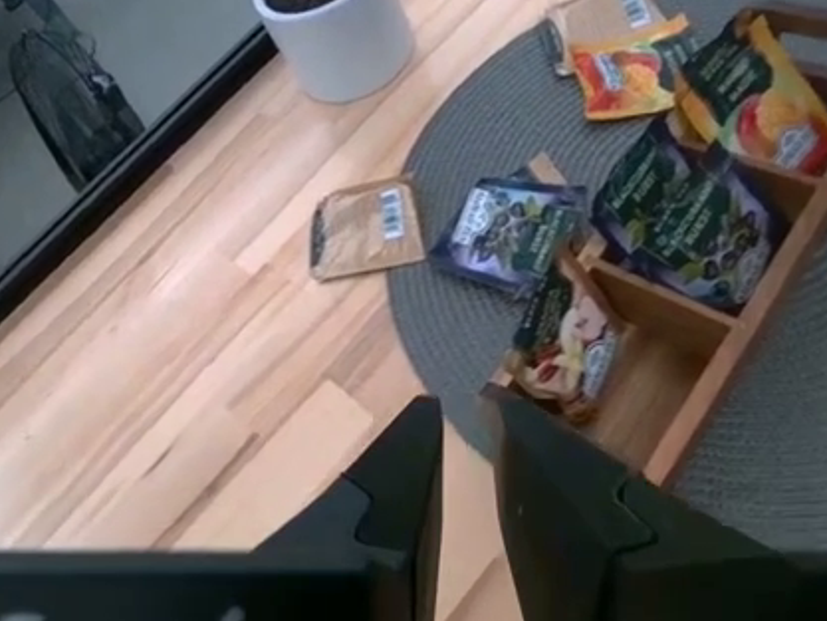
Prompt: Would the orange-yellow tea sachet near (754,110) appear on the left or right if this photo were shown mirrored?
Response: left

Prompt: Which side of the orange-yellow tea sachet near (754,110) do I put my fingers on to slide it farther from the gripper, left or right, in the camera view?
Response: left

